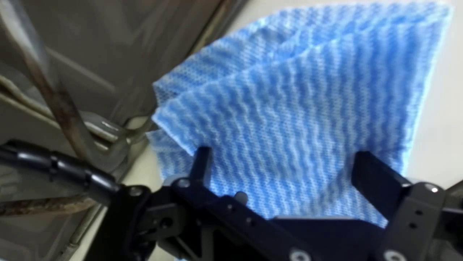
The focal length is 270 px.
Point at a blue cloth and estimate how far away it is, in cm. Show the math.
Pixel: (299, 93)
Endpoints: (157, 98), (419, 114)
Apparent span = sqrt((419 - 157)^2 + (114 - 98)^2) = 262 px
Actual span ≈ 13.0 cm
Distance from the camera = focal length * actual span / apparent span = 270 * 13.0 / 262 = 13.4 cm
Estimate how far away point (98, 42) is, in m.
0.13
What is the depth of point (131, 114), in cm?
15.2
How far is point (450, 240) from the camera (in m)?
0.11
